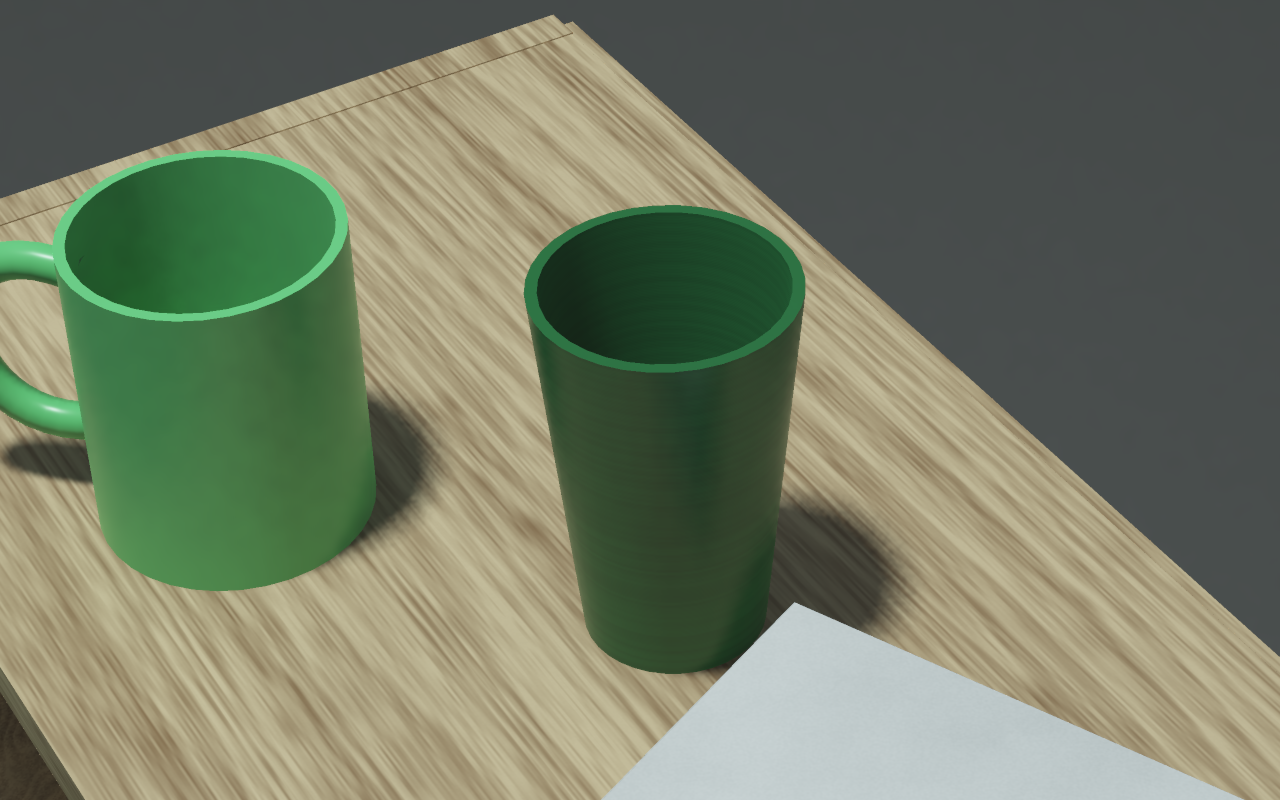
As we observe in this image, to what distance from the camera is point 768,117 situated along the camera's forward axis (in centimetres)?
331.7

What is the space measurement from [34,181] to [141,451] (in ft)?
8.304

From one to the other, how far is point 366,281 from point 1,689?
17.5cm

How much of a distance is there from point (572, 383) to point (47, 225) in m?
0.271

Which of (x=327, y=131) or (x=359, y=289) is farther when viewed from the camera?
(x=327, y=131)

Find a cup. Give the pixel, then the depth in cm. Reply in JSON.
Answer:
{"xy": [669, 432], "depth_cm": 73.2}

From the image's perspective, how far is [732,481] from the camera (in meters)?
0.749

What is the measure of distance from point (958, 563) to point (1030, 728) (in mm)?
134

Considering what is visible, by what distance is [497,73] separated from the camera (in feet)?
3.296

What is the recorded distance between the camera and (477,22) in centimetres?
348.0

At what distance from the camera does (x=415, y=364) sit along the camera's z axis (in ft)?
2.919

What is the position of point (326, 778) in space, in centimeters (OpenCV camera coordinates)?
(-7.4, 8.9, 76.5)

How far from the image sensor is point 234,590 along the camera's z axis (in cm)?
81.8

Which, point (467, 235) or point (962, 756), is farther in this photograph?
point (467, 235)

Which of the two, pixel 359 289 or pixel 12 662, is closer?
pixel 12 662

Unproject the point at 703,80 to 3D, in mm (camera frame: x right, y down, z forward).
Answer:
(66, -333, 3376)

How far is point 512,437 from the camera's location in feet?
2.832

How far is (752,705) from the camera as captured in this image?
2.281 ft
